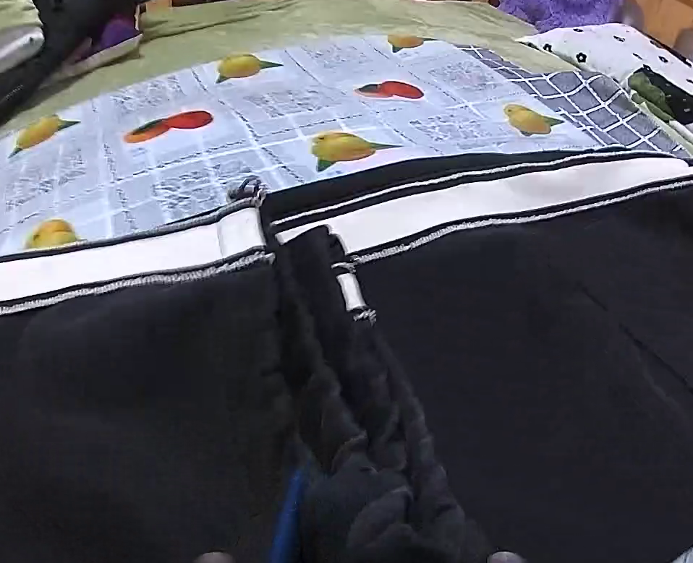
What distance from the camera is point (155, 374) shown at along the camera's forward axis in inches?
6.26

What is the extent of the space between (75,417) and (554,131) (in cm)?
50.9

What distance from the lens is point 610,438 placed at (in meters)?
0.167

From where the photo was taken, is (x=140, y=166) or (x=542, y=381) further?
(x=140, y=166)

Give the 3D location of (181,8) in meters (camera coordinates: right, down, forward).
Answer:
(-0.370, -0.647, 0.833)

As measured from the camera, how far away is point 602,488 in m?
0.150

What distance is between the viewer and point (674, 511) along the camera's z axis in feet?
0.456

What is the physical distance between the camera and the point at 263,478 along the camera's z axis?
0.136 metres

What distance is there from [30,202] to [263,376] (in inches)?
11.43

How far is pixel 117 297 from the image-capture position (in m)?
0.185

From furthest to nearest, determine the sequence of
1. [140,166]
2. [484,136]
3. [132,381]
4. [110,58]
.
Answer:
[110,58] > [484,136] > [140,166] > [132,381]

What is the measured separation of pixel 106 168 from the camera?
1.077 feet

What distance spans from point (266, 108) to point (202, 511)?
1.236ft

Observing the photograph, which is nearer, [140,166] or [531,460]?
[531,460]

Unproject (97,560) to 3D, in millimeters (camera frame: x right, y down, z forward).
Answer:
(-85, 88, 110)

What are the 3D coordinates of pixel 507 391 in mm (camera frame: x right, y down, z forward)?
(72, 47, 184)

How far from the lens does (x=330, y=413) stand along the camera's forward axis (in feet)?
0.490

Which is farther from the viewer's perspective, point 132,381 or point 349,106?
point 349,106

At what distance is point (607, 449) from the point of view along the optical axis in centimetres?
16.3

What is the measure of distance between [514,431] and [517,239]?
0.135 m

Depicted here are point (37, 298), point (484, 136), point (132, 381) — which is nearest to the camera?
point (132, 381)

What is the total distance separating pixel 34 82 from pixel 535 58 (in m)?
0.888

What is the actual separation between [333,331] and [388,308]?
0.161ft
